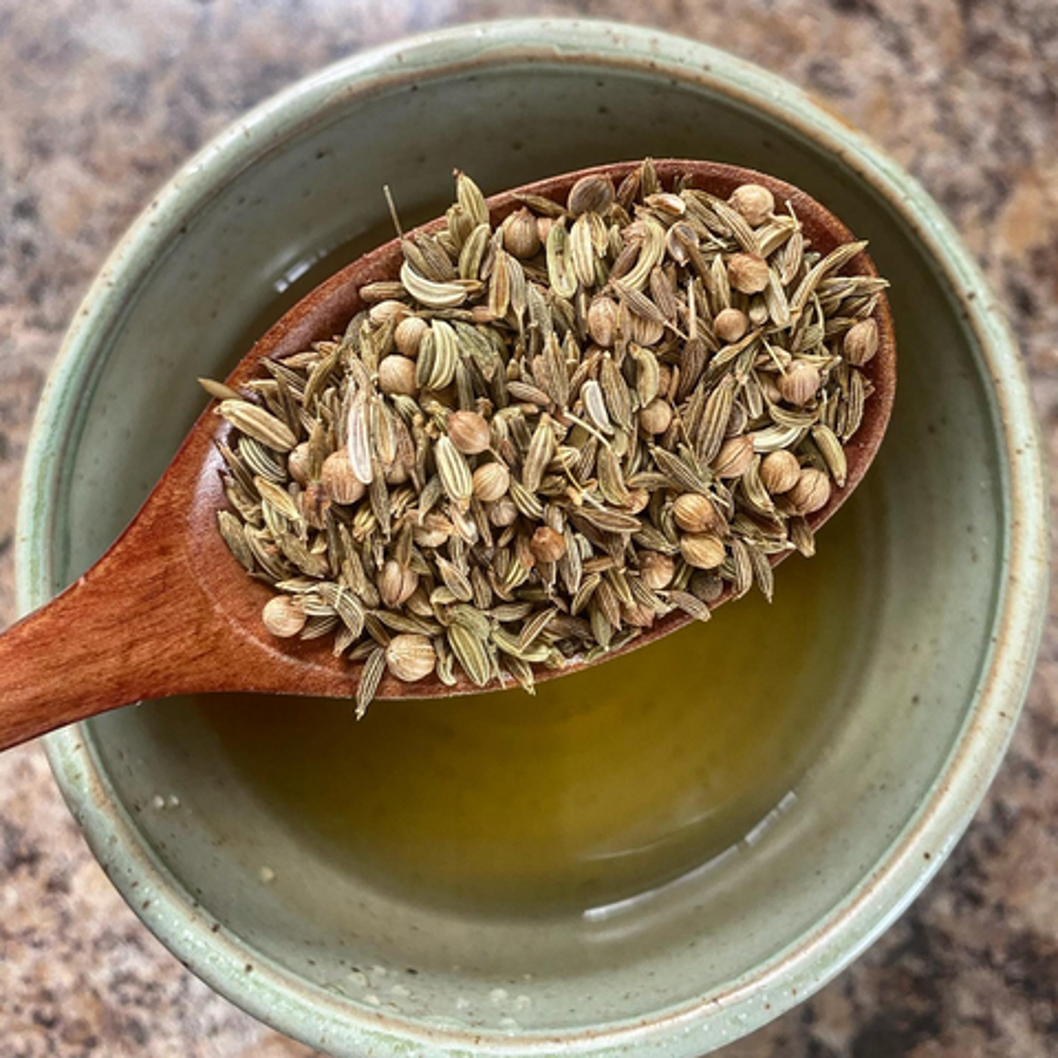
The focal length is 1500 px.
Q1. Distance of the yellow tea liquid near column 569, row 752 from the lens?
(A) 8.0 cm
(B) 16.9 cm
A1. B

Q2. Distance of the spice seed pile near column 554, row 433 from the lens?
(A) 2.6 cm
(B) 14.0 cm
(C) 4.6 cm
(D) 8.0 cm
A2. B

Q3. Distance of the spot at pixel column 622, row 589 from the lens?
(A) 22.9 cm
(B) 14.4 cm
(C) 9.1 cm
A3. B

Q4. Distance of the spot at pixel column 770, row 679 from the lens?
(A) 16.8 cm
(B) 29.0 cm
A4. A

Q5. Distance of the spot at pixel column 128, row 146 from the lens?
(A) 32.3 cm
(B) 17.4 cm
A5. B

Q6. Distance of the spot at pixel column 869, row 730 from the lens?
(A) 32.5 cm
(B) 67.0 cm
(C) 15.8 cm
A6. C

